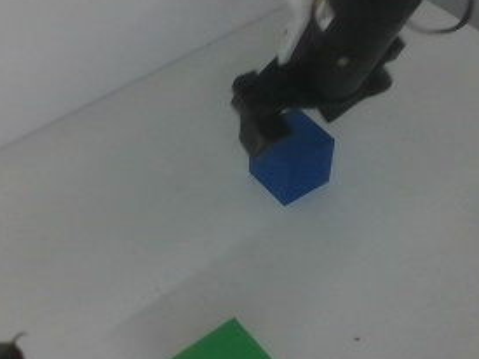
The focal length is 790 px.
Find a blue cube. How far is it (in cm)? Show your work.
Position in the image: (290, 168)
Edge pixels: (266, 187), (323, 129)
Apparent span = √((323 - 266)² + (187 - 129)²) = 81 px
True span ≈ 6.8 cm
Distance from the camera = focal length · true span / apparent span = 790 · 6.8 / 81 = 66.3 cm
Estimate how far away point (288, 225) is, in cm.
64.0
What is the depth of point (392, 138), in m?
0.701
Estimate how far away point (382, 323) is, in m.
0.579
